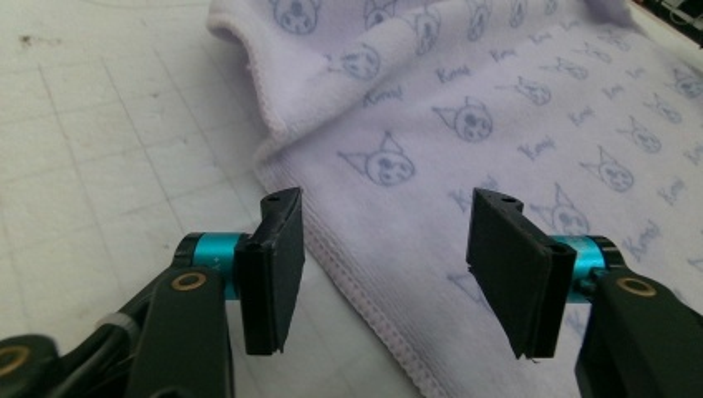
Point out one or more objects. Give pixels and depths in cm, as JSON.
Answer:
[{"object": "hem", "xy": [365, 282], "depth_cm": 11.4}]

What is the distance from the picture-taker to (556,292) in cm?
6.9

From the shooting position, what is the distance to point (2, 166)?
0.106 meters

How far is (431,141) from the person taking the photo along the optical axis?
0.160 metres

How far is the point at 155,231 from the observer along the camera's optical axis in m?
0.107

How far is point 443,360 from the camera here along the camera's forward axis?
0.107 metres

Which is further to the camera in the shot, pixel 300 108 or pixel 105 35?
pixel 105 35

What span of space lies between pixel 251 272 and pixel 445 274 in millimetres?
61

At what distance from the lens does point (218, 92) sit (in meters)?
0.147

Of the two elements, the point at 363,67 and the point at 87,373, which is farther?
the point at 363,67

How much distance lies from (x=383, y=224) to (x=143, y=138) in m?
0.088

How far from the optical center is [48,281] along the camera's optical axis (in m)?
0.093

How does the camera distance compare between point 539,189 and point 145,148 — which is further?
point 539,189

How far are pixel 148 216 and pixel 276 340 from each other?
0.211 feet

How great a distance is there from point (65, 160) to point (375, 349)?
11.3 cm

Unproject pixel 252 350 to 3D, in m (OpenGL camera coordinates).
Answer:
(-0.020, -0.030, -0.072)

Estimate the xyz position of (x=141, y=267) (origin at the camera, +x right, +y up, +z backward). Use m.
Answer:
(-0.059, -0.019, -0.101)

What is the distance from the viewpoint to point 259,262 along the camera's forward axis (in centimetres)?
6.9
